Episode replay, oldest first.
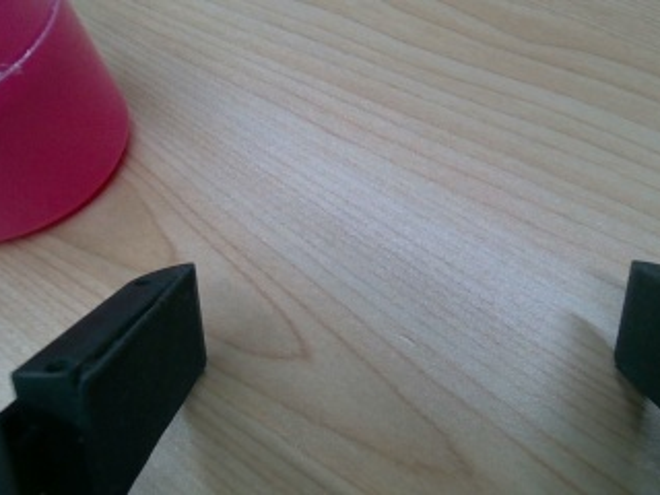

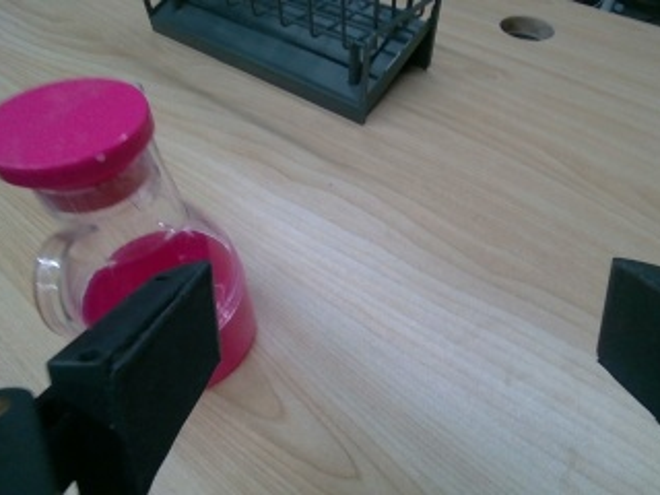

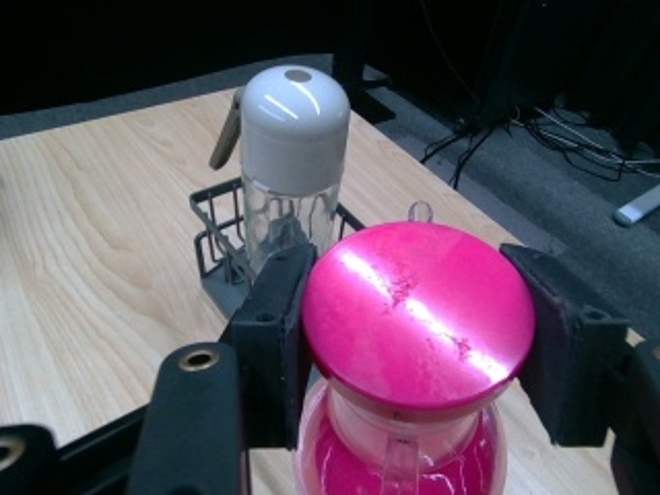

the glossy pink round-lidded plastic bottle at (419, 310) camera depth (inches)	2.8
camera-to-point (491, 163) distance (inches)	66.0
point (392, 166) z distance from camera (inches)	21.6
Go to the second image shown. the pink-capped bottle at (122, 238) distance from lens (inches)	5.4
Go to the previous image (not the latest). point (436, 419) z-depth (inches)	7.3
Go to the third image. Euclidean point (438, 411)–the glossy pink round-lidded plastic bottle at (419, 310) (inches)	0.6
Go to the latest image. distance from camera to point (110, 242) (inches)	16.8
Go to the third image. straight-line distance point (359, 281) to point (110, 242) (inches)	16.0
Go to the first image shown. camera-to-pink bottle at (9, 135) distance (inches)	3.8
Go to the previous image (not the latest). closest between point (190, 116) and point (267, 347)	point (267, 347)
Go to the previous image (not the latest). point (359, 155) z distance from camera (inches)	11.5
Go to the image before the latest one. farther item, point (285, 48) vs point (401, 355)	point (285, 48)
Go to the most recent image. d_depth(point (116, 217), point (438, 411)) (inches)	15.3
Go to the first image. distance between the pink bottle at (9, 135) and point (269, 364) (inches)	2.8
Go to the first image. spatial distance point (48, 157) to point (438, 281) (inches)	3.7
